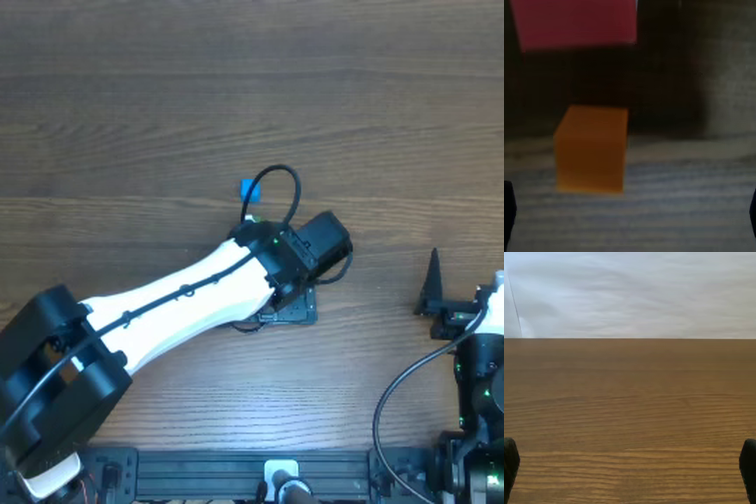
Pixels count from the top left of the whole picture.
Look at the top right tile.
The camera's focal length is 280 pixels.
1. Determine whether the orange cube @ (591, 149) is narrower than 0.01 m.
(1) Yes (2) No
2
